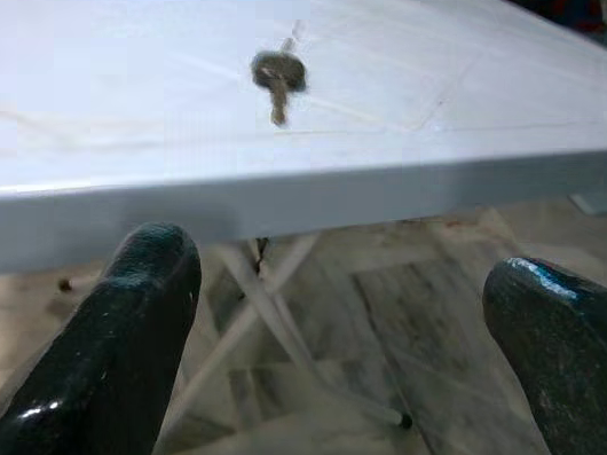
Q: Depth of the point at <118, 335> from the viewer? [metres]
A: Approx. 0.064m.
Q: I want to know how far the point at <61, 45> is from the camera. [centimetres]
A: Approx. 28.2cm.
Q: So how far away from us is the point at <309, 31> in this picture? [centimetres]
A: Approx. 37.8cm.
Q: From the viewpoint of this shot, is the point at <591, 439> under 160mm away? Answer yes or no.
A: Yes.
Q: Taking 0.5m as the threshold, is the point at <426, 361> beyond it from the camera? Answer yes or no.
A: Yes.
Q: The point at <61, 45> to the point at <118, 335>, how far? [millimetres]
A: Approx. 277mm.
